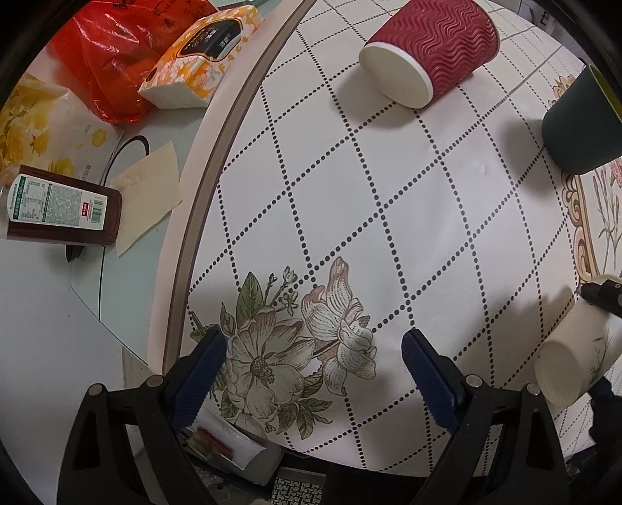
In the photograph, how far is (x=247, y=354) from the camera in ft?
0.567

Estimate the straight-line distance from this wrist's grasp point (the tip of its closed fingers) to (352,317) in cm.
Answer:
3.7

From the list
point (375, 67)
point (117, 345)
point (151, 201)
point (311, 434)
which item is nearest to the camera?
point (375, 67)

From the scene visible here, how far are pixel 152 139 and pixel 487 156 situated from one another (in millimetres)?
347

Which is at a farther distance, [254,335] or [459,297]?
[254,335]

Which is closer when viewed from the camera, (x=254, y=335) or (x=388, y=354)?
(x=388, y=354)

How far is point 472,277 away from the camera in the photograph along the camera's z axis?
138 mm

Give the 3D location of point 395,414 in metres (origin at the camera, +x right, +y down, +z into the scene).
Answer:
(0.062, 0.113, 0.146)

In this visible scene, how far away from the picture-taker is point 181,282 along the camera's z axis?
0.620 feet

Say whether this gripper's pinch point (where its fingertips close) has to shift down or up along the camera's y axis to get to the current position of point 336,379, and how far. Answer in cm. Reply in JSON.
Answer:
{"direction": "down", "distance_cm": 4.8}

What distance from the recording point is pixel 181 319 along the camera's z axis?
18.8cm

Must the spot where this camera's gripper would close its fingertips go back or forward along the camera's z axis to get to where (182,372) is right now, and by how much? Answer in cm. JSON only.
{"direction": "back", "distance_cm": 5.8}

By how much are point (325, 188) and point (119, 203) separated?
0.816ft

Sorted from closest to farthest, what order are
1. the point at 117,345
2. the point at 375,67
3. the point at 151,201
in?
the point at 375,67
the point at 151,201
the point at 117,345

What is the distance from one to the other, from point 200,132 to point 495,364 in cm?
32.5

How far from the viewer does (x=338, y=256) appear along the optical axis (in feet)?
0.523

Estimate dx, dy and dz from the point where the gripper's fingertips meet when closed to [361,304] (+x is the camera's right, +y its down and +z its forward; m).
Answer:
(0.033, -0.008, 0.025)

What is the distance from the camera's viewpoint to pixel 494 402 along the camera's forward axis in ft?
0.168

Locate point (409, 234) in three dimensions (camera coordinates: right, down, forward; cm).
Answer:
(6.4, -1.9, 14.9)

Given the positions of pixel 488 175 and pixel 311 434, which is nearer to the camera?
pixel 488 175

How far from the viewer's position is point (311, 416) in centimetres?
15.9

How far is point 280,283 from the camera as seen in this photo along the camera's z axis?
0.168 m

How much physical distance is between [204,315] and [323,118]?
188mm

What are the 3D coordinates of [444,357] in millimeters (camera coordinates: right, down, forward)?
(54, 38, 82)

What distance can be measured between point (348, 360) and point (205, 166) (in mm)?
199

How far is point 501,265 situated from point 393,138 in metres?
0.123

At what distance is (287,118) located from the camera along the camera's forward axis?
0.171 metres
